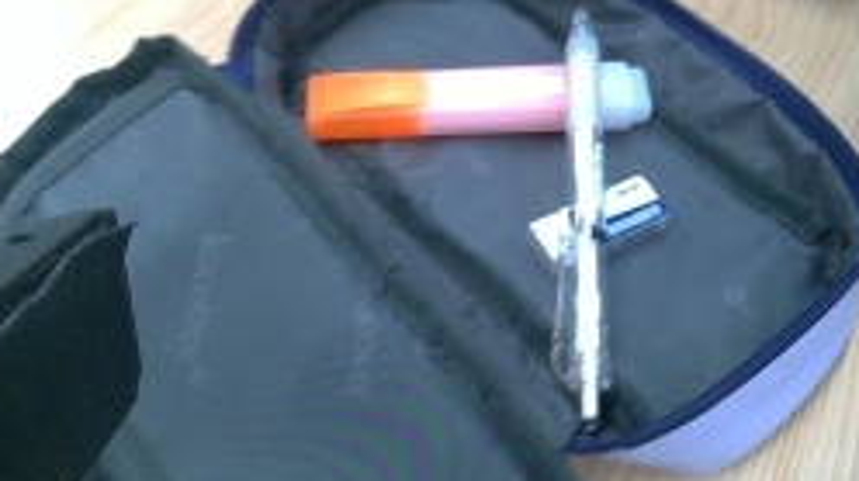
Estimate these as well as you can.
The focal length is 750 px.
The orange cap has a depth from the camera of 10.2 in.
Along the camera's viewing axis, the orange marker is 10.2 in out.
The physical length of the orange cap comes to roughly 1.6 in.
